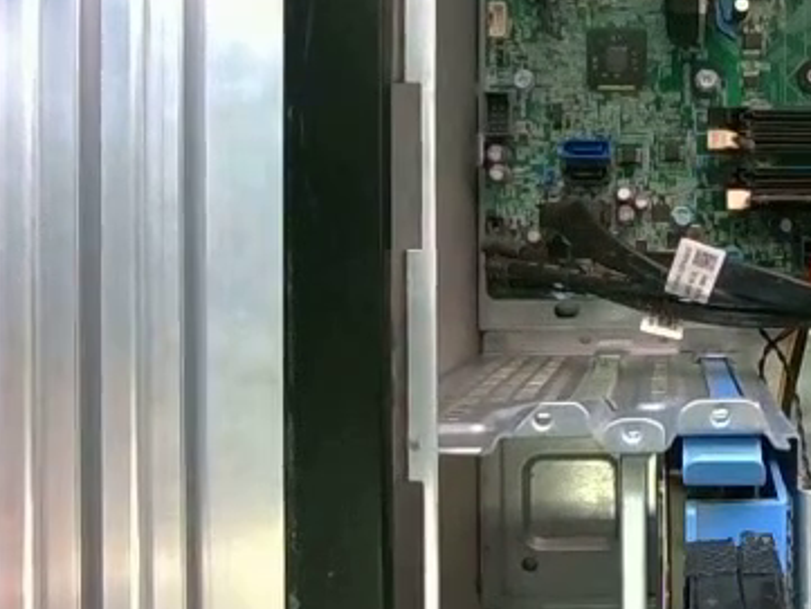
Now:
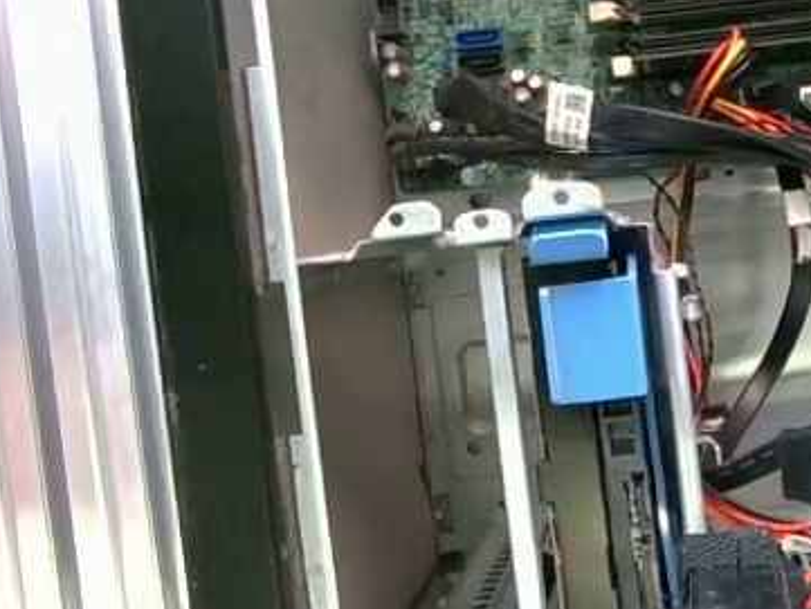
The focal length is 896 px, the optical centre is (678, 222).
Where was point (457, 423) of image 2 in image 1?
[515, 537]
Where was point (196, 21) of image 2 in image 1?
[365, 199]
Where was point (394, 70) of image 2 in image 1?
[496, 173]
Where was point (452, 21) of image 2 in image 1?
[560, 125]
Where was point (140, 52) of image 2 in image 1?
[302, 226]
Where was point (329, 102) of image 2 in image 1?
[440, 219]
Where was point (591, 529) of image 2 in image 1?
out of view
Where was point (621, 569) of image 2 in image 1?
out of view
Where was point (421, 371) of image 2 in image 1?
[484, 480]
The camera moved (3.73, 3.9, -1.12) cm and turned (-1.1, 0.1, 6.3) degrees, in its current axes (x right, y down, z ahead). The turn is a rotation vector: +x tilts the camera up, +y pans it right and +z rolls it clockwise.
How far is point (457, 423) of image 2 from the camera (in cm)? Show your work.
Match in image 1: (515, 537)
Lens distortion: small
With the camera's turn undone = (515, 537) rotated by (1.1, -0.1, -6.3) degrees = (549, 534)
Shift in y = 534 - 423 = 111 px
Pixels from centre = 534 - 222 = 312 px
Depth = (focal length * move down - pixels from centre * move ahead) / shift = (896 * 3.9 - 312 * (-1.12)) / 111 = (3494.4 - (-349.44)) / 111 = 3843.84 / 111 = 34.6 cm
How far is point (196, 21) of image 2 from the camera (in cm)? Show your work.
Match in image 1: (365, 199)
Lens distortion: small
With the camera's turn undone = (365, 199) rotated by (1.1, -0.1, -6.3) degrees = (362, 216)
Shift in y = 216 - 21 = 195 px
Pixels from centre = 216 - 222 = -6 px
Depth = (focal length * move down - pixels from centre * move ahead) / shift = (896 * 3.9 - (-6) * (-1.12)) / 195 = (3494.4 - 6.72) / 195 = 3487.68 / 195 = 17.9 cm
